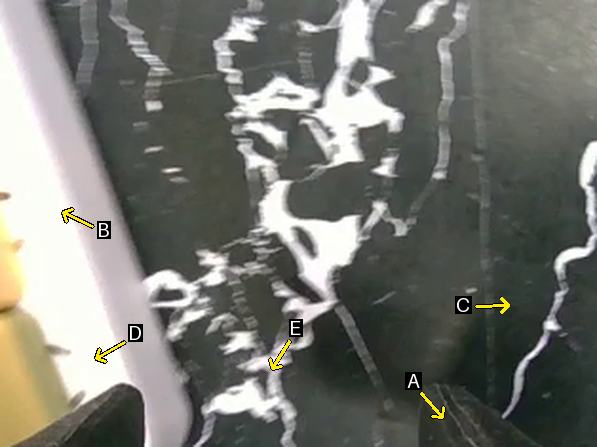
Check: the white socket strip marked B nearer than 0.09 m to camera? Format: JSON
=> {"value": false}
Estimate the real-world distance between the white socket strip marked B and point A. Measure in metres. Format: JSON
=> {"value_m": 0.112}
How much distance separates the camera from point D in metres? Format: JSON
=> {"value_m": 0.190}
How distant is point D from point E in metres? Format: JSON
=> {"value_m": 0.047}
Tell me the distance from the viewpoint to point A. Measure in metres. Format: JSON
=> {"value_m": 0.122}
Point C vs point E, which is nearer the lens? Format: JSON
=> {"value": "point C"}
